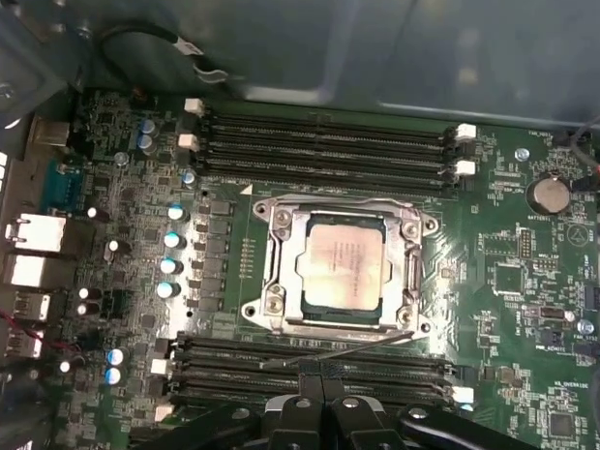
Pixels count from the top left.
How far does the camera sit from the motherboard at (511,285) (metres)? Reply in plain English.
I'd estimate 0.212 m.
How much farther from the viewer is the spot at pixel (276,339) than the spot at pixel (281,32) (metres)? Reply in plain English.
The spot at pixel (276,339) is farther by 0.034 m.
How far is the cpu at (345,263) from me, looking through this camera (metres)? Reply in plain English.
0.204 m from the camera.
